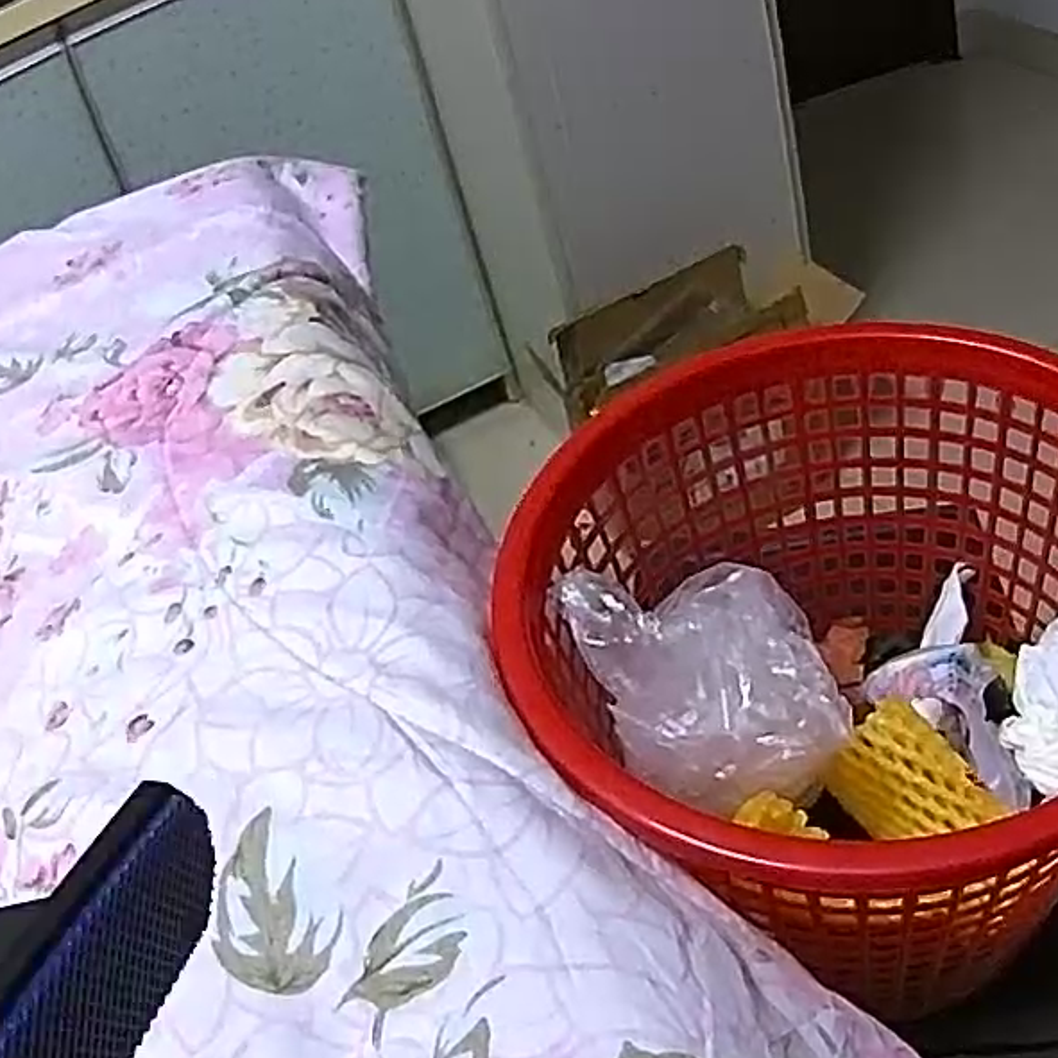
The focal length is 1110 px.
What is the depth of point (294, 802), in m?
0.232
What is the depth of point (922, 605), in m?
0.408
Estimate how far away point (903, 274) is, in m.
1.645
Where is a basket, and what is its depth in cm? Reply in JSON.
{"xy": [856, 464], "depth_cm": 39.0}
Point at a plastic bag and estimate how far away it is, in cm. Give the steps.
Pixel: (727, 706)
Opposite edges: (613, 717), (807, 631)
Span in the image = sqrt((807 - 613)**2 + (717 - 631)**2) = 212 px
Physical span ~ 6.0 cm
Distance from the camera = focal length * physical span / span in the image = 1110 * 6.0 / 212 = 31.4 cm
